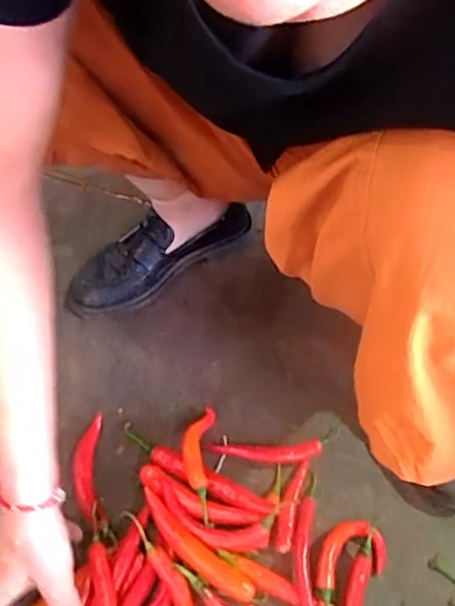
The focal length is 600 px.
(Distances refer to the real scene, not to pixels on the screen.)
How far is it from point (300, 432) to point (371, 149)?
420mm

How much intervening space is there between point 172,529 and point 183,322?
25.1 cm

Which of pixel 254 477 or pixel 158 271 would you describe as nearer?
pixel 254 477

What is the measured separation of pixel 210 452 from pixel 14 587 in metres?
0.215

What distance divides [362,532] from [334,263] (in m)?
0.335

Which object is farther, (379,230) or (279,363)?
(279,363)

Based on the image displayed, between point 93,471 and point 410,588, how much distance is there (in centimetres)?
31.2

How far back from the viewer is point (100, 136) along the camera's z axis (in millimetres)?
441

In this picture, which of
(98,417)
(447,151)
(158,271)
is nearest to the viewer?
(447,151)

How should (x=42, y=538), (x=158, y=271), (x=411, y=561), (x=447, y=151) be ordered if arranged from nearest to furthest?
1. (x=447, y=151)
2. (x=42, y=538)
3. (x=411, y=561)
4. (x=158, y=271)

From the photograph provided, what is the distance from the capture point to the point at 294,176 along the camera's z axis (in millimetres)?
286

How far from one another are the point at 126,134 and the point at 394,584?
0.445 meters

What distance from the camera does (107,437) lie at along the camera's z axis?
60.7cm

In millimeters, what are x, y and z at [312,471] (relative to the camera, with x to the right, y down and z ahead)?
(84, 167, 585)

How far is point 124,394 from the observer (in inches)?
25.11

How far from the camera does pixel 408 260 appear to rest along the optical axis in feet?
0.790

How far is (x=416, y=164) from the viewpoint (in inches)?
9.17

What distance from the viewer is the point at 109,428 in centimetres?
61.2

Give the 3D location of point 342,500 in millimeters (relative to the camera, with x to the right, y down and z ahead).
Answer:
(111, 191, 574)

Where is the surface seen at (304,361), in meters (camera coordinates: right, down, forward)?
(0.087, 0.066, 0.670)

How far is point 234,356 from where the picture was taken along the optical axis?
0.670 m

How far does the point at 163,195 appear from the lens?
0.642 meters

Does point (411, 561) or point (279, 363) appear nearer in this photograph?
point (411, 561)
